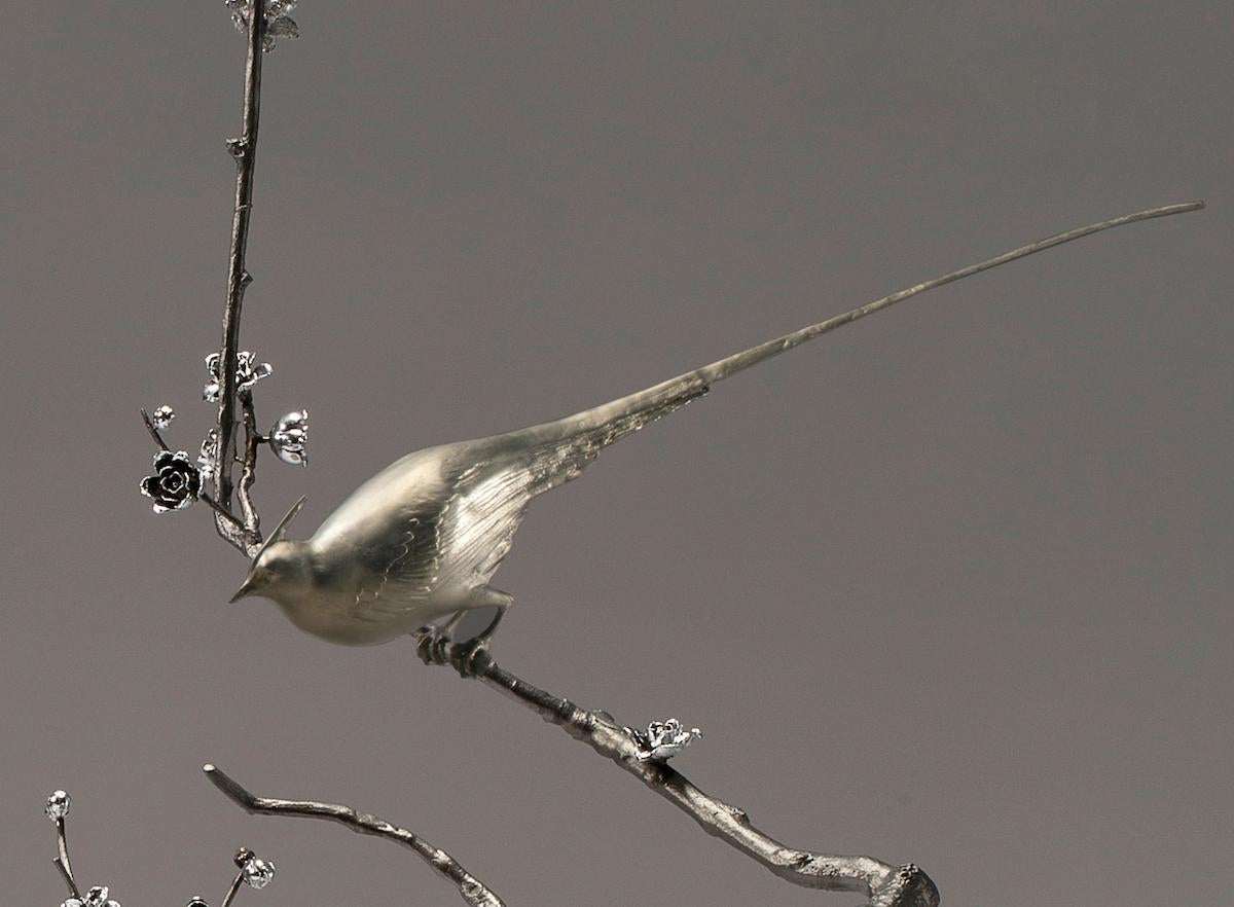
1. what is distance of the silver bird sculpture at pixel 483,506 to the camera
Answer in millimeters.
784mm
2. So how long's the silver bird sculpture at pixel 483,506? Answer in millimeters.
310mm
